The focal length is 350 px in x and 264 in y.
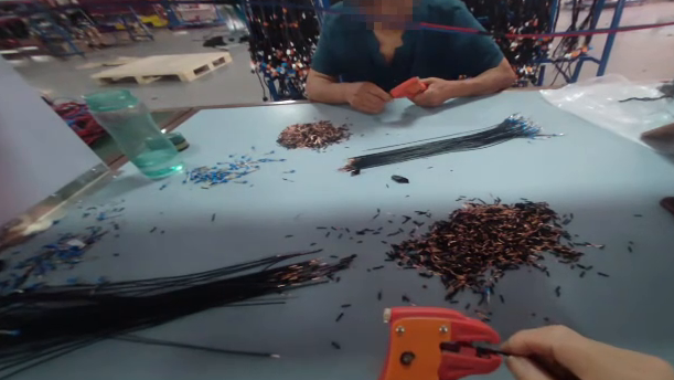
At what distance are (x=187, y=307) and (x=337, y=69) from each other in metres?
0.792

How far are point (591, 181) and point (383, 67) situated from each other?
0.637 meters

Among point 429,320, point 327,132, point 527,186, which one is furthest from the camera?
point 327,132

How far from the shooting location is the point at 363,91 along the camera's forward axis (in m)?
0.703

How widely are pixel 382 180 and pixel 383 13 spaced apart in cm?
54.0

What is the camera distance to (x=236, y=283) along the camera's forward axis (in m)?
0.404

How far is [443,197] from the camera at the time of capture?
475 millimetres

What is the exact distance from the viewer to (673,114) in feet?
1.724

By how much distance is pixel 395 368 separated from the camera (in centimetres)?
20.5

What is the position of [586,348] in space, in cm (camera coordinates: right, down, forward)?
(13.2, 11.1, 16.8)

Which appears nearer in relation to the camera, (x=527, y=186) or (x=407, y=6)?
(x=527, y=186)

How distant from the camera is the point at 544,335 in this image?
18.6cm

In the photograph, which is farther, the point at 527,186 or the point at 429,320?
the point at 527,186

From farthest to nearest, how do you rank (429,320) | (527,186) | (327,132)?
1. (327,132)
2. (527,186)
3. (429,320)

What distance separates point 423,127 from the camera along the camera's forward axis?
686 millimetres

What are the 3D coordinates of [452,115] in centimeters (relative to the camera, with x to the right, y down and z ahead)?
(25.2, -21.2, 71.1)

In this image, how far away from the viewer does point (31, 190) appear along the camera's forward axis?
0.597m

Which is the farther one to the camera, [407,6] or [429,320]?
[407,6]

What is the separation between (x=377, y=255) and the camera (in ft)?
1.327

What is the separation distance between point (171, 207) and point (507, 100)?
723 mm

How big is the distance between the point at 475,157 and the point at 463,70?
1.374ft

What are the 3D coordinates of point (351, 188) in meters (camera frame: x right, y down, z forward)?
(0.027, -0.003, 0.538)

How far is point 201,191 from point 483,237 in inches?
17.41
